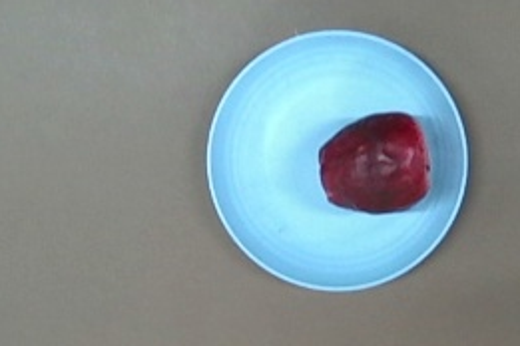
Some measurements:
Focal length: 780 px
For a close-range photo scan at the same distance, which of the blue plate at (309, 84) or the apple would take fewer shots to cover completely?
Answer: The apple
Which would you need a bigger bag to carry, the blue plate at (309, 84) or the apple?
Answer: The blue plate
If you swept your gaze across the photo from one side edge to the other, which edge, right or left, should you start from to reach the apple as late as possible?
Answer: Left
